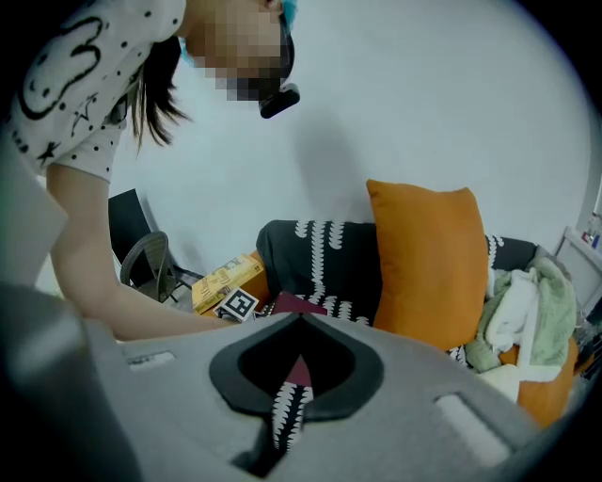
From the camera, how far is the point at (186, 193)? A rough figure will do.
68 centimetres
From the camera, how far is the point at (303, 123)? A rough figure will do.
38 centimetres
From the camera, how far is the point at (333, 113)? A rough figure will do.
34 centimetres
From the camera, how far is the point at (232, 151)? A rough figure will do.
49 centimetres
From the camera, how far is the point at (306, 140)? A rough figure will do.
41 centimetres
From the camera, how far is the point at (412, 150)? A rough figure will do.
33 centimetres
